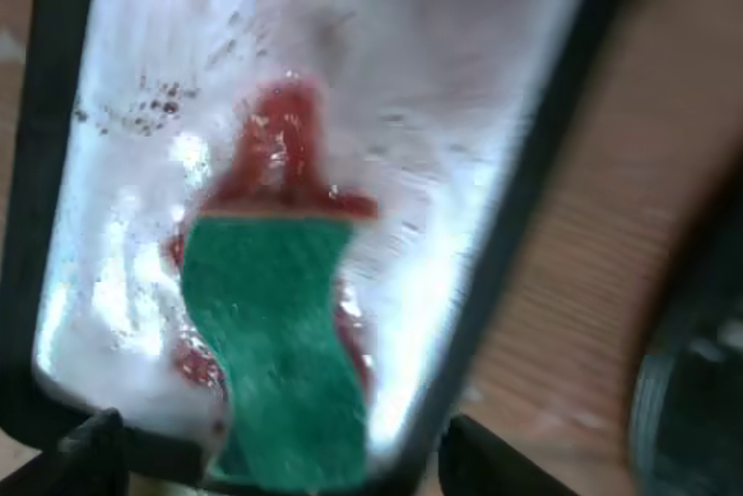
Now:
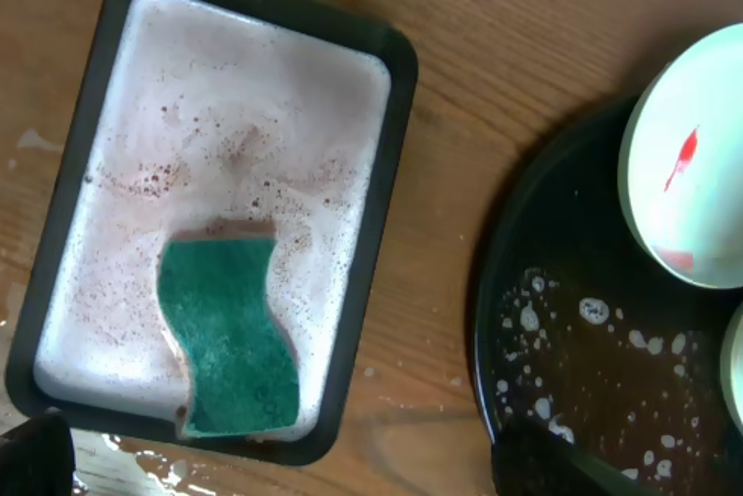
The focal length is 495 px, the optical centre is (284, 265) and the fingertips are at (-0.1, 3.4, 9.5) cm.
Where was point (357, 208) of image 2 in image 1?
[495, 166]
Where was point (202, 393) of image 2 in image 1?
[239, 425]
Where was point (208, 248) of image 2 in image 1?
[253, 232]
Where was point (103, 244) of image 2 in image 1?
[106, 211]
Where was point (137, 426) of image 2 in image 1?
[152, 450]
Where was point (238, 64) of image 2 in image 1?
out of view
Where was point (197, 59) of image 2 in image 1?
out of view
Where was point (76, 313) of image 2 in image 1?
[76, 300]
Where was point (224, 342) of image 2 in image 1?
[267, 372]
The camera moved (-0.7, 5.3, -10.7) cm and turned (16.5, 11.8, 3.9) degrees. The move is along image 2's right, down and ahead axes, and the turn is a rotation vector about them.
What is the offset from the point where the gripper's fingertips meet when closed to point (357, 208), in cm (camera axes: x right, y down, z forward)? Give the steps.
In image 1: (495, 166)
Lens distortion: small
With the camera's turn undone = (495, 166) rotated by (-16.5, -11.8, -3.9) degrees = (378, 302)
Parallax in y = 302 - 208 = 94 px
Pixels from centre = 302 - 265 = 37 px
Depth = (focal length · move down - pixels from centre · move ahead) / parallax = (495 · 5.3 - 37 · (-10.7)) / 94 = (2623.5 - (-395.9)) / 94 = 3019.4 / 94 = 32.1 cm
Right of the camera = (x - centre x) · depth / focal length = (357 - 284) · 32.1 / 495 = 4.7 cm
Down from the camera = (y - centre y) · depth / focal length = (208 - 265) · 32.1 / 495 = -3.7 cm
From the fingertips = (right, down, depth) - fingertips = (4.7, -3.7, 32.1) - (-0.1, 3.4, 9.5) = (4.8, -7.1, 22.6) cm
If I closed now, would that point be between the fingertips? no
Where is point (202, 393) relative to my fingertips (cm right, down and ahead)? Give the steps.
In image 1: (239, 425)
Lens distortion: small
With the camera's turn undone = (239, 425) rotated by (-16.5, -11.8, -3.9) degrees = (135, 624)
Parallax in y = 624 - 393 = 231 px
Pixels from centre = 624 - 265 = 359 px
Depth = (focal length · move down - pixels from centre · move ahead) / parallax = (495 · 5.3 - 359 · (-10.7)) / 231 = (2623.5 - (-3841.3)) / 231 = 6464.8 / 231 = 28.0 cm
Right of the camera = (x - centre x) · depth / focal length = (202 - 284) · 28.0 / 495 = -4.6 cm
Down from the camera = (y - centre y) · depth / focal length = (393 - 265) · 28.0 / 495 = 7.2 cm
From the fingertips = (right, down, depth) - fingertips = (-4.6, 7.2, 28.0) - (-0.1, 3.4, 9.5) = (-4.5, 3.8, 18.5) cm
If I closed now, would that point be between the fingertips? no
